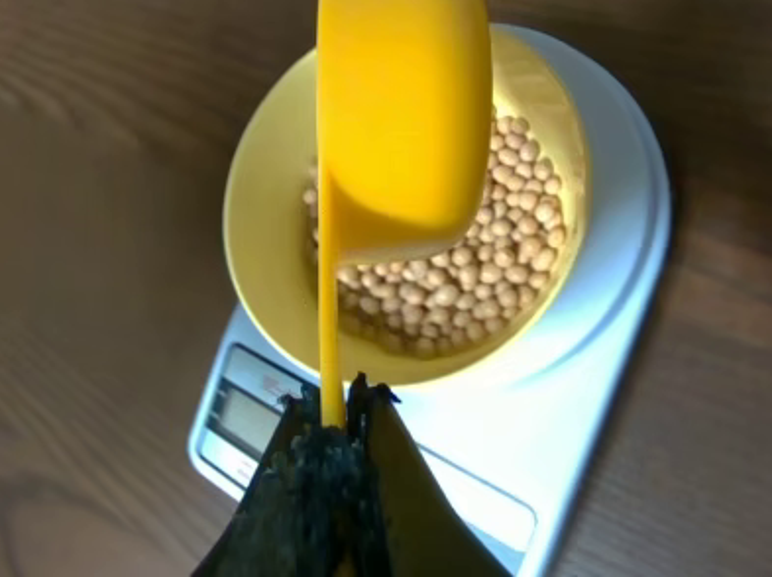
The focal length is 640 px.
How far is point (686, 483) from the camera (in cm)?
20.8
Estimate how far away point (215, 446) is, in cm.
28.0
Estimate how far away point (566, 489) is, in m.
0.205
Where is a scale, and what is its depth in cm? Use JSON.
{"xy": [507, 430], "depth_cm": 21.7}
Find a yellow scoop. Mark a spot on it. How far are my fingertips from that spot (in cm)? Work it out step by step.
Where the fingertips would meet: at (318, 454), depth ≈ 9.5 cm
Yellow scoop: at (401, 14), depth ≈ 10.4 cm
Ahead = object depth - fingertip depth = 10.4 - 9.5 = 0.9 cm
Right of the fingertips ≈ 1.4 cm
Down from the fingertips ≈ -6.8 cm
Total distance = √(ahead² + right² + down²) = √(0.9² + 1.4² + (-6.8)²) = 7.0 cm
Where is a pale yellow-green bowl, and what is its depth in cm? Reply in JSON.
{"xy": [268, 220], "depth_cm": 23.1}
